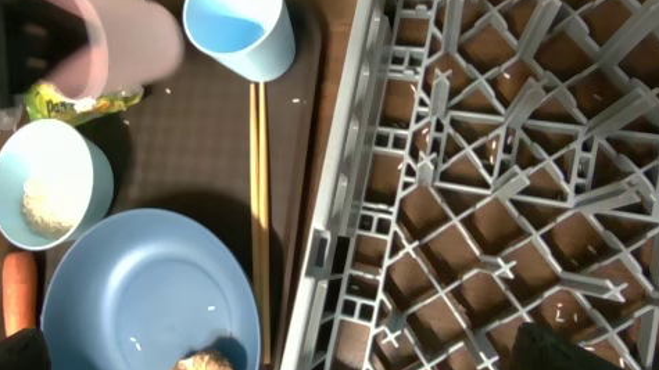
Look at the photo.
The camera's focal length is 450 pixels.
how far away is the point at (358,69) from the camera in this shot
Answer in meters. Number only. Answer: 0.286
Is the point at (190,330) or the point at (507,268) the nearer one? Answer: point at (507,268)
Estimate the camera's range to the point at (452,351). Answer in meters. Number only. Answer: 0.332
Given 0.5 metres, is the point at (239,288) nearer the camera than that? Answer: yes
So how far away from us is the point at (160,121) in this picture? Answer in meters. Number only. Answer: 0.417
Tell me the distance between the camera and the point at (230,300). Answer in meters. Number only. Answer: 0.370
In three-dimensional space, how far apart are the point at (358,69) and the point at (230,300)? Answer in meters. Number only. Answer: 0.214
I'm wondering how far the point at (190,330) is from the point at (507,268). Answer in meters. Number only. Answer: 0.258
